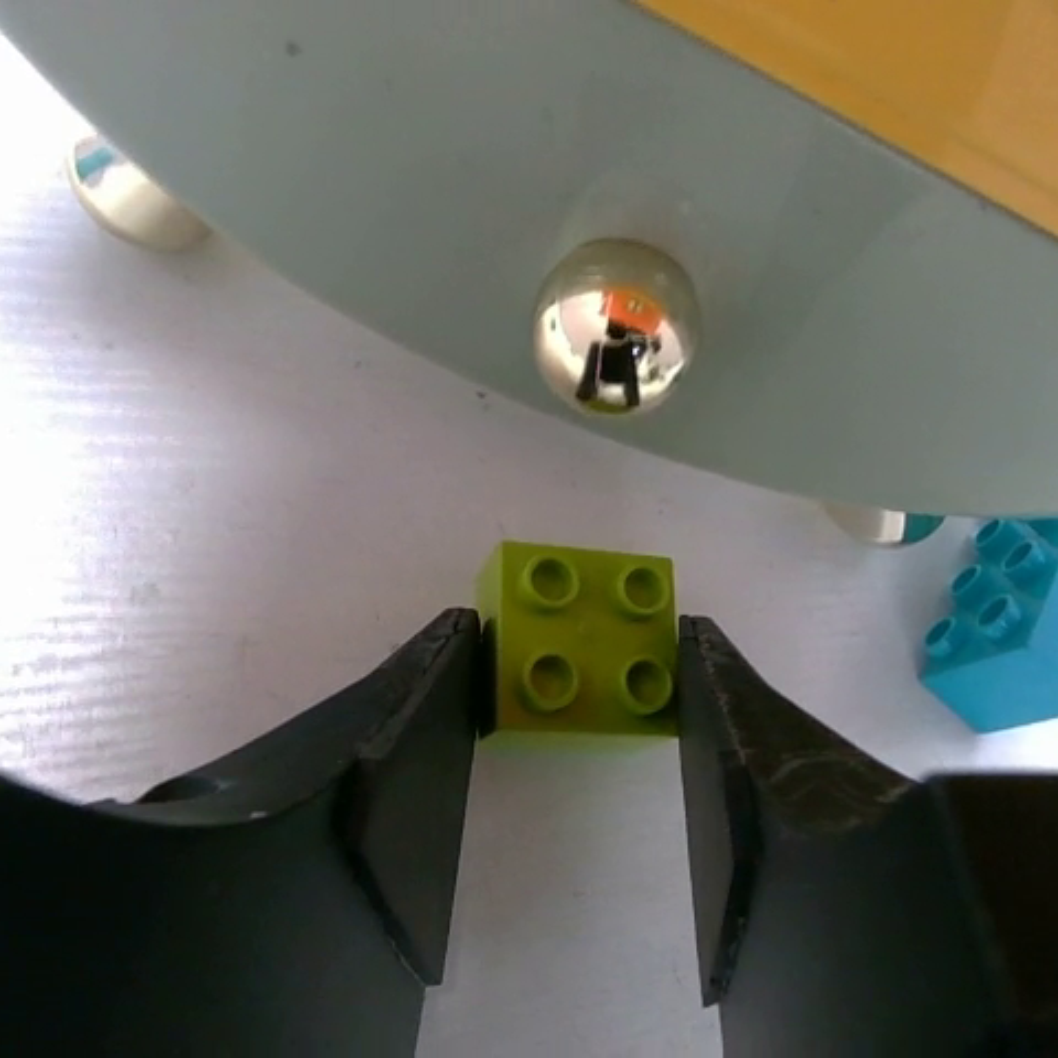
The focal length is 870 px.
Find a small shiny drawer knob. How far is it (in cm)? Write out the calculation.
Location: (618, 309)
Opposite edges: (617, 241), (617, 413)
Span in the image = 413 - 241 = 172 px
Physical span ≈ 2.2 cm
Distance from the camera = focal length · physical span / span in the image = 870 · 2.2 / 172 = 11.1 cm
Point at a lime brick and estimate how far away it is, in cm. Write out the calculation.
Location: (578, 622)
Opposite edges: (574, 729), (580, 549)
Span in the image = √((580 - 574)² + (729 - 549)²) = 180 px
Physical span ≈ 3.0 cm
Distance from the camera = focal length · physical span / span in the image = 870 · 3.0 / 180 = 14.5 cm
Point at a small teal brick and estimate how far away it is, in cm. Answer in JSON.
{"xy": [1030, 638], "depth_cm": 16.3}
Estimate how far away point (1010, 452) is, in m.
0.132
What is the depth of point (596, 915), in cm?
14.6
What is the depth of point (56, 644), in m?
0.131
